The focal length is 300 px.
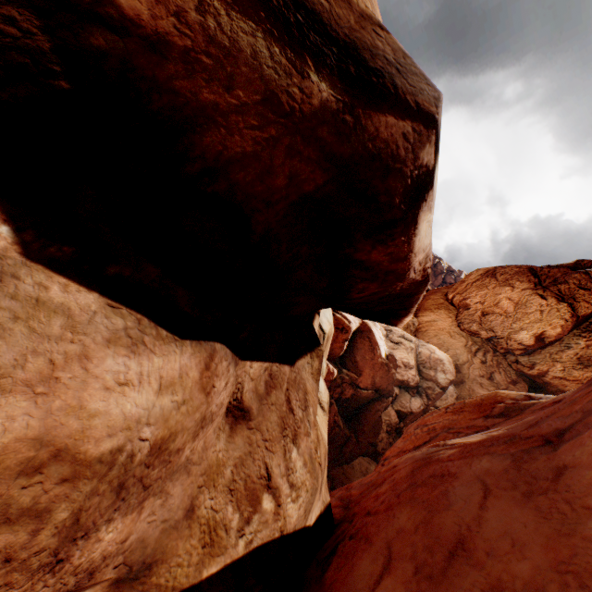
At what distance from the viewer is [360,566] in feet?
11.5

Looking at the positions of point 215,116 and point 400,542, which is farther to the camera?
point 400,542

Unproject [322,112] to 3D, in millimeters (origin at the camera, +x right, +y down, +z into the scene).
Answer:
(192, -1334, 2150)

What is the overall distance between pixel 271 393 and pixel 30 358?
2978 mm

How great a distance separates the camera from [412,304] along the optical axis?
14.6ft

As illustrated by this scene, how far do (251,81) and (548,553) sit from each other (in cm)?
400

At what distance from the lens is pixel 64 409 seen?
5.30 feet

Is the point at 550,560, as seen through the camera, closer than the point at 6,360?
No

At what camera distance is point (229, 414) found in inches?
142

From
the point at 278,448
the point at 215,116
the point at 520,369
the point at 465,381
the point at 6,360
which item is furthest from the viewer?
the point at 465,381

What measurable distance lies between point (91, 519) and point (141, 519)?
2.31 feet

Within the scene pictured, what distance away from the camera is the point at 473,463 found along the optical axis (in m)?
4.37

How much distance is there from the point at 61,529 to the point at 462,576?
3022mm

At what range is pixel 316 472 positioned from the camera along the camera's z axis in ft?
14.7

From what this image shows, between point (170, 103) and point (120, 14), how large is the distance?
394 millimetres

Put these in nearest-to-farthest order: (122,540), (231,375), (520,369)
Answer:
(122,540), (231,375), (520,369)

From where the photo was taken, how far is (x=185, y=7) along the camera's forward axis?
5.12 feet

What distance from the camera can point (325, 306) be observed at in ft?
13.4

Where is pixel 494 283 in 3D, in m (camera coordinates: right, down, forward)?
(24.17, -1.52, 36.06)

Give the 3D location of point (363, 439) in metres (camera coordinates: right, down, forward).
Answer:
(5.33, 11.43, 23.53)

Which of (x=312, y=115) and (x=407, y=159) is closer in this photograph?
(x=312, y=115)

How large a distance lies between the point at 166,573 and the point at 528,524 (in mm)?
3225

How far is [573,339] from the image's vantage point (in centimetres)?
2908
